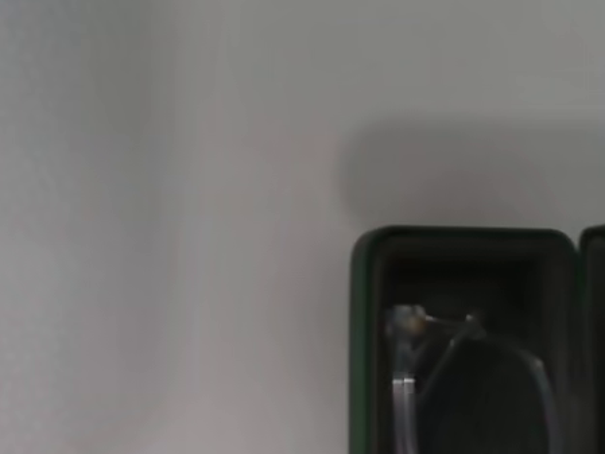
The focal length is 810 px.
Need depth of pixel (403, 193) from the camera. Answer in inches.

Looks like 10.2 inches.

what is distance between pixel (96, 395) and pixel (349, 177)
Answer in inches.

Straight line: 3.9 inches.

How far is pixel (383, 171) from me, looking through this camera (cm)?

Close to 25.9 centimetres.

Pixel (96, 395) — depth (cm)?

I'd say 23.3 centimetres.

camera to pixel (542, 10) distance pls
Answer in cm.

27.9 centimetres from the camera.

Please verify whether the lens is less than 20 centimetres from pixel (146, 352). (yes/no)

No

